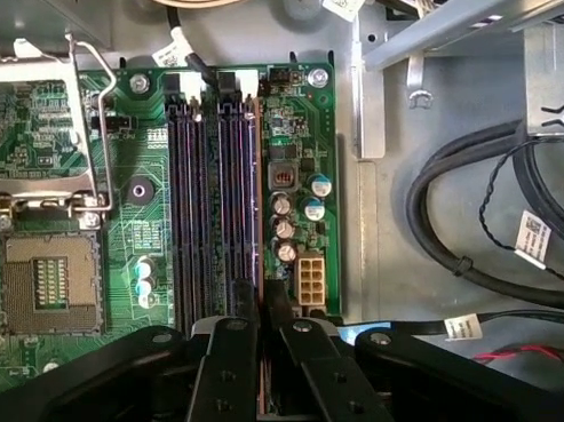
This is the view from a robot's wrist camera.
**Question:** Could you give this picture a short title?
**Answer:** Robot Gripper Inside a Computer

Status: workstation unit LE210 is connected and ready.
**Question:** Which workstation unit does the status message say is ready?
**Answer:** The status message says unit LE210 is ready.

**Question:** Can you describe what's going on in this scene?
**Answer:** A black gripper reaches into an open metal computer case, over a green circuit board with long dark slots and a square processor socket. Black cables with white labels run along the bare metal floor to the right, with a bit of red wire near the bottom.

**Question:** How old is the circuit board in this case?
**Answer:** Can't tell from the photo.

